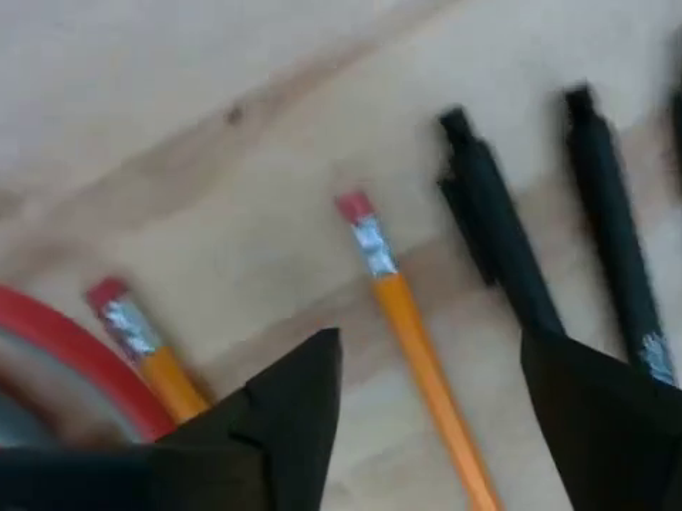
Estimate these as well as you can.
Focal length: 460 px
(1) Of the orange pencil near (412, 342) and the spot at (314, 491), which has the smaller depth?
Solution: spot at (314, 491)
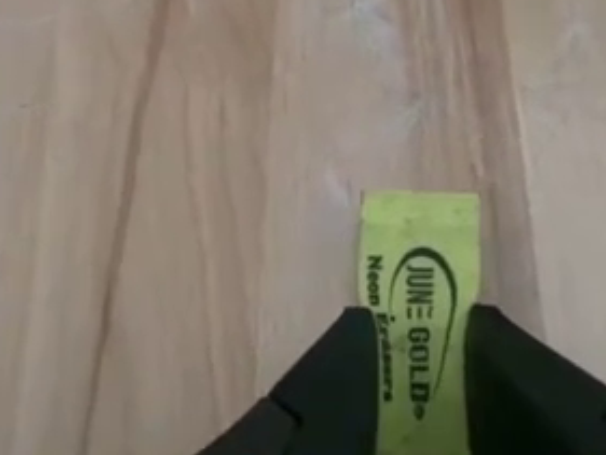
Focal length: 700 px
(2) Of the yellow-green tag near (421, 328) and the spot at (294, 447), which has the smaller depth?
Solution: spot at (294, 447)
